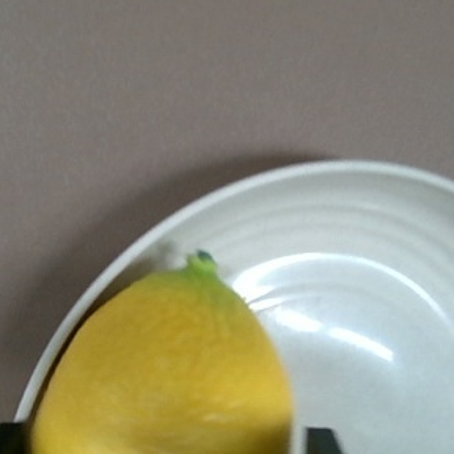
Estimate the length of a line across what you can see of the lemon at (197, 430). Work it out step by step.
Actual span ≈ 6.1 cm
Opposite edges: (32, 430), (289, 430)
Apparent span = 289 - 32 = 257 px
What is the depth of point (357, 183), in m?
0.179
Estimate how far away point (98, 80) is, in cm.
17.1
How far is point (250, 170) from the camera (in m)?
0.186
